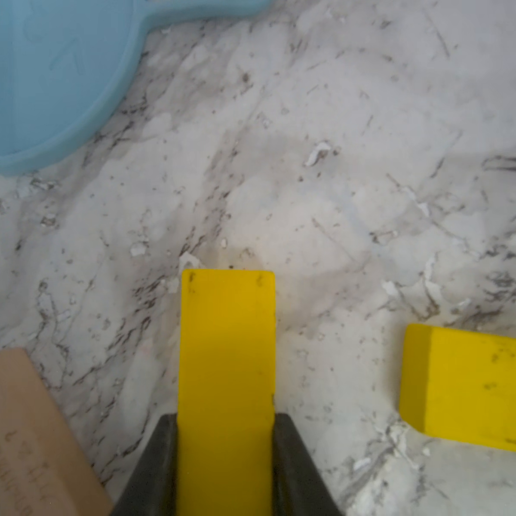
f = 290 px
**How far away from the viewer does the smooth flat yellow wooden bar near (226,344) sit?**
0.086 m

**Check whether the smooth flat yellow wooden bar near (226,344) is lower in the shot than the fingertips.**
no

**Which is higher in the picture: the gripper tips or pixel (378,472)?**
the gripper tips

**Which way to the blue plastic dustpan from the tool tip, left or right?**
left

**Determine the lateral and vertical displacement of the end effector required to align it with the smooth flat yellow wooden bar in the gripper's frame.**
right by 0.002 m, up by 0.029 m

